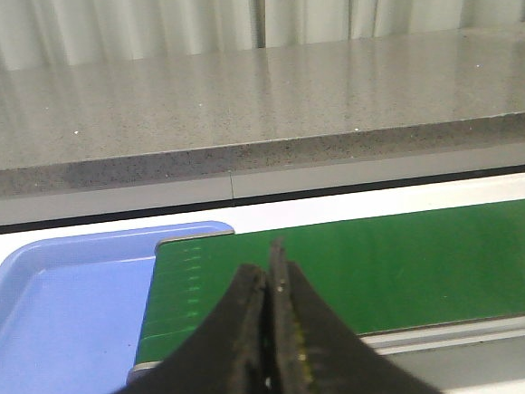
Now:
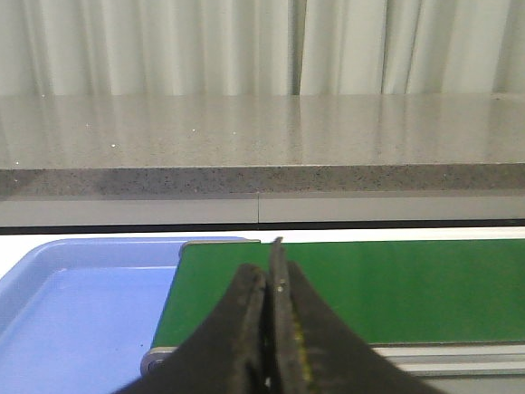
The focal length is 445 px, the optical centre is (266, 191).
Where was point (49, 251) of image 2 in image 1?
[26, 254]
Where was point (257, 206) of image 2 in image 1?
[229, 183]
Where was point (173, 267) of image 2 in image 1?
[151, 260]
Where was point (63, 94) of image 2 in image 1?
[17, 69]
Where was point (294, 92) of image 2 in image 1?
[260, 44]
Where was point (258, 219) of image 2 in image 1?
[231, 196]
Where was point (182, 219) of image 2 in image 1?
[156, 203]
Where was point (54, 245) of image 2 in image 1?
[31, 248]
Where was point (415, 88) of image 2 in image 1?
[382, 32]
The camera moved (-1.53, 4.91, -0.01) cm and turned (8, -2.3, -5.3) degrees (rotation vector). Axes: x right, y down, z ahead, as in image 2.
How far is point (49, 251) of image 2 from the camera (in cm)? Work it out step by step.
Same point in image 1: (26, 254)
Lens distortion: small
Without the rotation = (26, 254) rotated by (-8, 2.3, 5.3) degrees = (35, 295)
Parallax in y = 295 − 251 = 44 px
Pixels from centre = 295 − 191 = 104 px
Depth = (focal length × move down − pixels from centre × move ahead) ÷ parallax = (445 × 4.91 − 104 × (-0.01)) ÷ 44 = (2184.95 − (-1.04)) ÷ 44 = 2185.99 ÷ 44 = 49.7 cm
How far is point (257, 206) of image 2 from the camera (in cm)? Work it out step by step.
Same point in image 1: (229, 183)
Lens distortion: small
Without the rotation = (229, 183) rotated by (-8, 2.3, 5.3) degrees = (245, 243)
Parallax in y = 243 − 206 = 37 px
Pixels from centre = 243 − 191 = 52 px
Depth = (focal length × move down − pixels from centre × move ahead) ÷ parallax = (445 × 4.91 − 52 × (-0.01)) ÷ 37 = (2184.95 − (-0.52)) ÷ 37 = 2185.47 ÷ 37 = 59.1 cm
